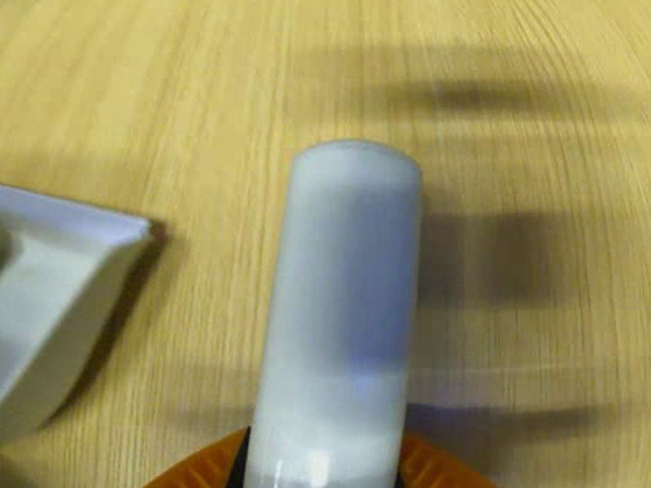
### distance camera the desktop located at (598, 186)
approx. 6.7 inches

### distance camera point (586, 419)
approx. 5.6 inches

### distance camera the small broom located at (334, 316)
approx. 4.1 inches

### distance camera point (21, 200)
approx. 8.5 inches

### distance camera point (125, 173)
approx. 8.3 inches

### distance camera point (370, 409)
approx. 3.9 inches

